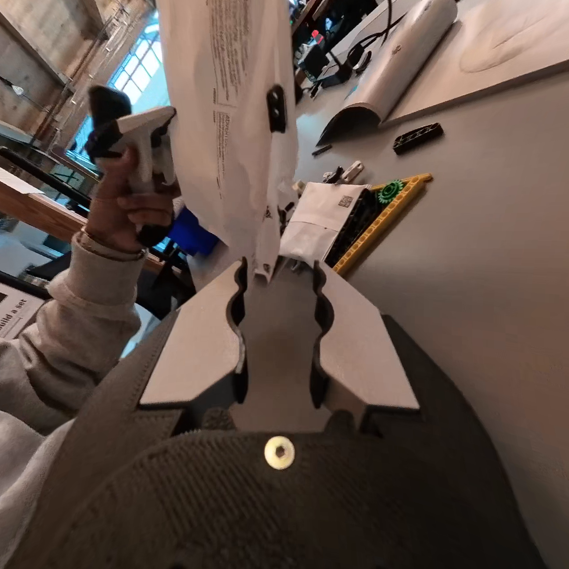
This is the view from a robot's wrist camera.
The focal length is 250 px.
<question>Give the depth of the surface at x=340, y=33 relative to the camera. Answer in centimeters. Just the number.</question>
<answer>233.3</answer>
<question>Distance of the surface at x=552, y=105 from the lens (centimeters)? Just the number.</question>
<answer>14.3</answer>
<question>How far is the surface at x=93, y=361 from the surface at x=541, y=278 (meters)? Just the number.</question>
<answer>0.478</answer>
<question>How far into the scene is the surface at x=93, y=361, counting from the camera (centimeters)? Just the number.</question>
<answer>35.6</answer>
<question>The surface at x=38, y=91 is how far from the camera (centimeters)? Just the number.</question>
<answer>417.2</answer>
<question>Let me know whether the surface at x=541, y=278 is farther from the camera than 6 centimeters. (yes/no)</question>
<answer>Yes</answer>
